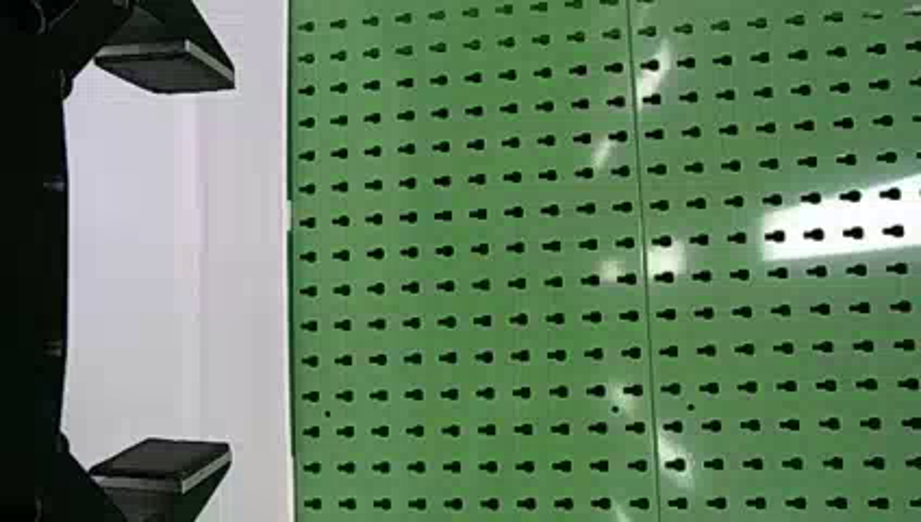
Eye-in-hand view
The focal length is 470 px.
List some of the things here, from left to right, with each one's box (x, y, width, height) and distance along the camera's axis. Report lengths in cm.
1. green metal pegboard: [291, 0, 365, 522]; 65.3 cm
2. green metal pegboard: [630, 0, 291, 522]; 62.5 cm

